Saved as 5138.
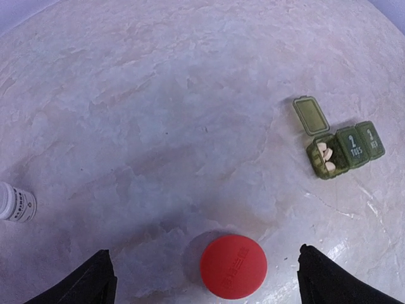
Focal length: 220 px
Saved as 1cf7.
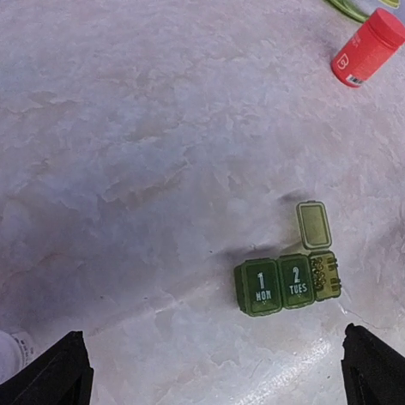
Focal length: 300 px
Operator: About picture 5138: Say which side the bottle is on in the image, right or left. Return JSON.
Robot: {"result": "left"}
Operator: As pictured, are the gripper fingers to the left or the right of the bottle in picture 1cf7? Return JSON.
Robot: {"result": "left"}
